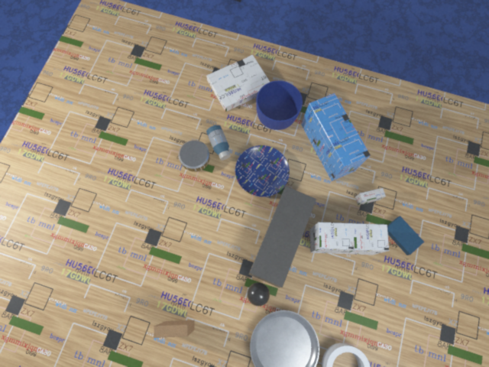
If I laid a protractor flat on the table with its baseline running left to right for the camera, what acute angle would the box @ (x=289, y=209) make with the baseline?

Approximately 67 deg

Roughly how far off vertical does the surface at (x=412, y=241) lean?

Approximately 90 deg

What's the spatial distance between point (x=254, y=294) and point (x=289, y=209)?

Approximately 8.8 inches

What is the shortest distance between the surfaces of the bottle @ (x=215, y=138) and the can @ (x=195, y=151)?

Approximately 0.5 inches

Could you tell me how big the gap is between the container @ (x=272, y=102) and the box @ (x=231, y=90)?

Approximately 0.3 inches

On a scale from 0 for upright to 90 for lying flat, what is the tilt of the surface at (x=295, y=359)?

Approximately 90 deg

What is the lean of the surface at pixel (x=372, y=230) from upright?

Approximately 90 deg

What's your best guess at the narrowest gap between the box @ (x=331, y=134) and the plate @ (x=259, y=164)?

Approximately 3.7 inches

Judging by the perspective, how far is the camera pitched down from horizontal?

Approximately 73 deg

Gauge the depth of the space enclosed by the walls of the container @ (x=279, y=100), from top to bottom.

Approximately 2.5 inches

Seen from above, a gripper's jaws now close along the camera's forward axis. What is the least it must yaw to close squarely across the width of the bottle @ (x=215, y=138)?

Approximately 68 deg

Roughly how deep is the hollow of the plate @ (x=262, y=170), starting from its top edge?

Approximately 0.7 inches

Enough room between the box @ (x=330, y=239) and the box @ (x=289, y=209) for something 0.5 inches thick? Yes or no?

Yes

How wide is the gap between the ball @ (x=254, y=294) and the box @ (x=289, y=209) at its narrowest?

Approximately 0.3 inches

